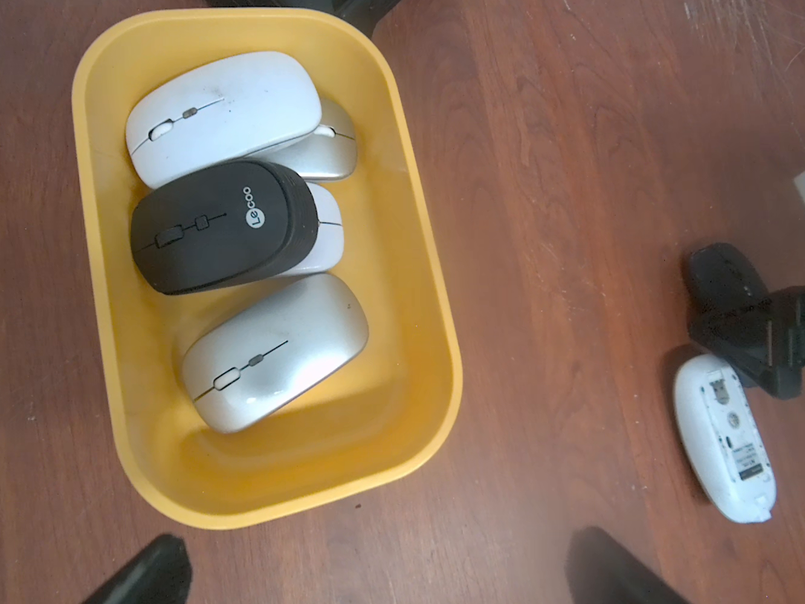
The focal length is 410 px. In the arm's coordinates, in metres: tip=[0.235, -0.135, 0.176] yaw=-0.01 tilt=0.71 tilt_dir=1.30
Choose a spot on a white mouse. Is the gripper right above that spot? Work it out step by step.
White mouse: pixel (726, 441)
Where the gripper would land: (332, 466)
Error right in the picture ≈ 0.282 m
Error up in the picture ≈ 0.005 m
Picture right, in the arm's axes = (cos(yaw), sin(yaw)) = (cos(-0.01), sin(-0.01)) = (1.000, -0.010)
Picture up, in the arm's axes = (-sin(yaw), cos(yaw)) = (0.010, 1.000)
Move = error right × picture right + error up × picture up = 0.282 × (1.000, -0.010) + 0.005 × (0.010, 1.000) = (0.282, 0.002) m
New position = tip + move = (0.235, -0.135) + (0.282, 0.002) = (0.517, -0.133) m
Length of the move = √(0.282² + 0.002²) = 0.282 m
Lined up (within 0.02 m)? 0.282 ≥ 0.02, so no
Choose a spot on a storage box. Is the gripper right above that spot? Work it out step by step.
Storage box: pixel (427, 254)
Where the gripper would land: (332, 466)
Error right in the picture ≈ 0.047 m
Error up in the picture ≈ 0.105 m
Picture right, in the arm's axes = (cos(yaw), sin(yaw)) = (cos(-0.01), sin(-0.01)) = (1.000, -0.010)
Picture up, in the arm's axes = (-sin(yaw), cos(yaw)) = (0.010, 1.000)
Move = error right × picture right + error up × picture up = 0.047 × (1.000, -0.010) + 0.105 × (0.010, 1.000) = (0.048, 0.105) m
New position = tip + move = (0.235, -0.135) + (0.048, 0.105) = (0.283, -0.030) m
Length of the move = √(0.048² + 0.105²) = 0.115 m
Lined up (within 0.02 m)? 0.115 ≥ 0.02, so no
